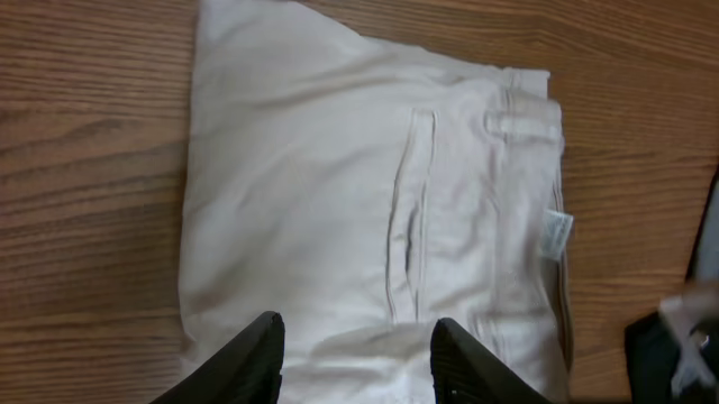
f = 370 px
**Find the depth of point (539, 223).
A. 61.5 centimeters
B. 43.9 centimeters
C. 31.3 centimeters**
C

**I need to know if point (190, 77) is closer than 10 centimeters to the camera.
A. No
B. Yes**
A

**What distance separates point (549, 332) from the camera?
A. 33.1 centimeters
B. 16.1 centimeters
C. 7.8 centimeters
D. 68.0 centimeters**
A

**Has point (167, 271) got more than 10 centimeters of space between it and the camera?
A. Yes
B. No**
A

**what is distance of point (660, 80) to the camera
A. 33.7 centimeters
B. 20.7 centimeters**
A

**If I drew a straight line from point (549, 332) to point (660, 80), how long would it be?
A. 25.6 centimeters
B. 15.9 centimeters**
A

